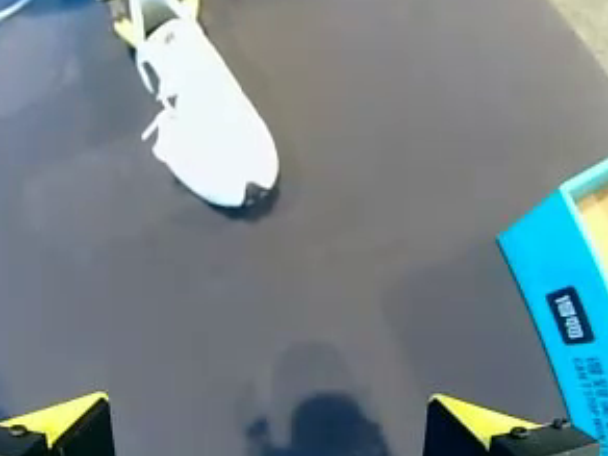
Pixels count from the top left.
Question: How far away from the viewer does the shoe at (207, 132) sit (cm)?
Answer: about 40.8cm

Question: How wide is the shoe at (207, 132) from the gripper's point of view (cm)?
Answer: about 9.0cm

